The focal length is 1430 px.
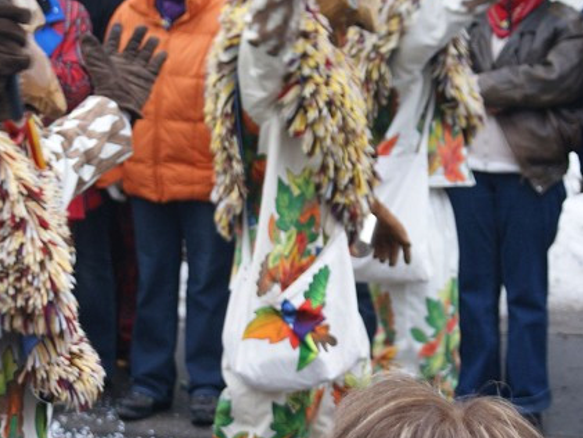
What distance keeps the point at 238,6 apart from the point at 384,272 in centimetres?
117

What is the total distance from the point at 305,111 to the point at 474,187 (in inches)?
63.6

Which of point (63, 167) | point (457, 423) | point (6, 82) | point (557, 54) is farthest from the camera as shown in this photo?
point (557, 54)

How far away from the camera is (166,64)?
5.60 meters

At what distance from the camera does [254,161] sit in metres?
4.42

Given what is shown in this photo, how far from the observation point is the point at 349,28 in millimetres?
4430

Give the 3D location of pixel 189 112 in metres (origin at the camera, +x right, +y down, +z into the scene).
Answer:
(-0.41, -0.42, 5.66)

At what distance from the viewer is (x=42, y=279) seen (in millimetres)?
3271

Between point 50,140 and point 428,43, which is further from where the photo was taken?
point 428,43

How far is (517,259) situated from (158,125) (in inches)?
59.5

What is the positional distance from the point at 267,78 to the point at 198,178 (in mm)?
1691

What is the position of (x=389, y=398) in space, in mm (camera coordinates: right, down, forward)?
(136, 249, 2010)

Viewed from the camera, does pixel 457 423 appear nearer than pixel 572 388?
Yes

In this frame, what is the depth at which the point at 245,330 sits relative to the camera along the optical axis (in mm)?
4290

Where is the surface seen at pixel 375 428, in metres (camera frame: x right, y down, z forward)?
(0.11, 0.28, 1.95)

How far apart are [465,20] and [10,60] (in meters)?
2.12

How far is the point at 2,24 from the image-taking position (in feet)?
9.33

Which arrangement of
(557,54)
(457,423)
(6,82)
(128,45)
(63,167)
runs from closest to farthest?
(457,423) → (6,82) → (63,167) → (128,45) → (557,54)

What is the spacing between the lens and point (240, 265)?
4429mm

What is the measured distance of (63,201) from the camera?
143 inches

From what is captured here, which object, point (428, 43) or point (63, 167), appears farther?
point (428, 43)

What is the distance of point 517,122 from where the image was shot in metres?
5.53

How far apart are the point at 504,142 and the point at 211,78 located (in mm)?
1594
